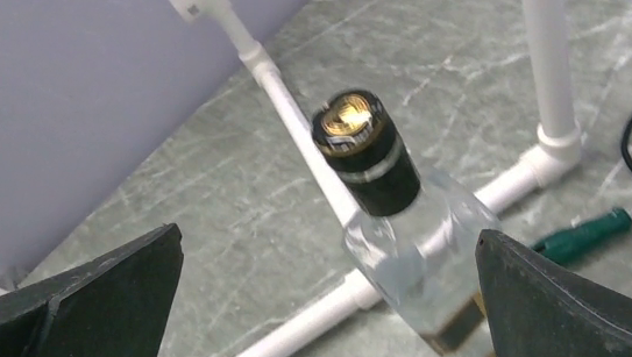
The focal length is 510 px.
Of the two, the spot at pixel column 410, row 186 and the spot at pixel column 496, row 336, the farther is the spot at pixel column 410, row 186.
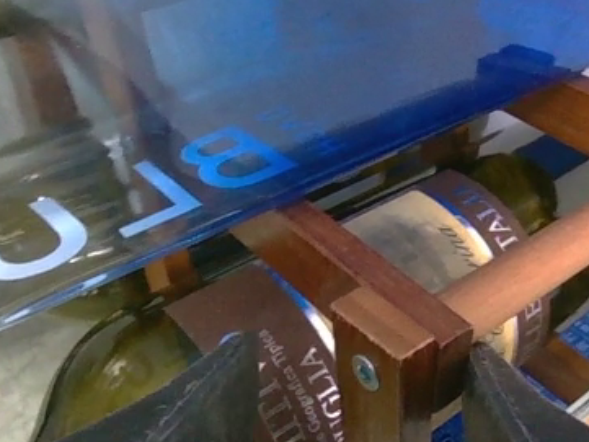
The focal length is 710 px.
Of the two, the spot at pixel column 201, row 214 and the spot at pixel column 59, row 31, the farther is the spot at pixel column 201, row 214.
